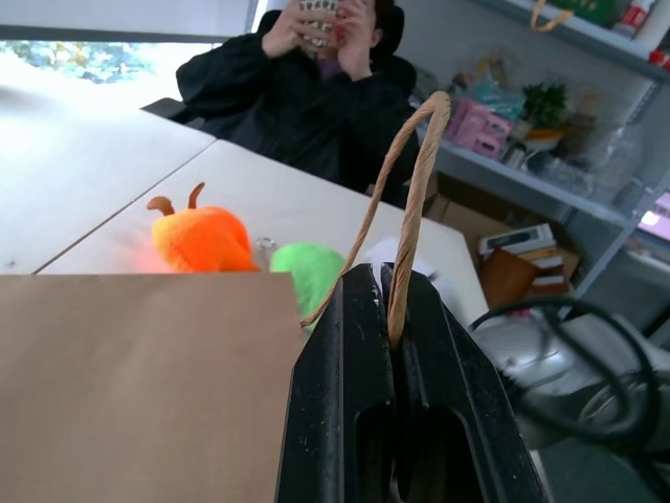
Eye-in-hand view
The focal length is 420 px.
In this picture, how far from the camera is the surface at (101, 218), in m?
0.375 m
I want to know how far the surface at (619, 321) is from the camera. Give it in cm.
24.9 cm
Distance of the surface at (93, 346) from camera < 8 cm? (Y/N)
N
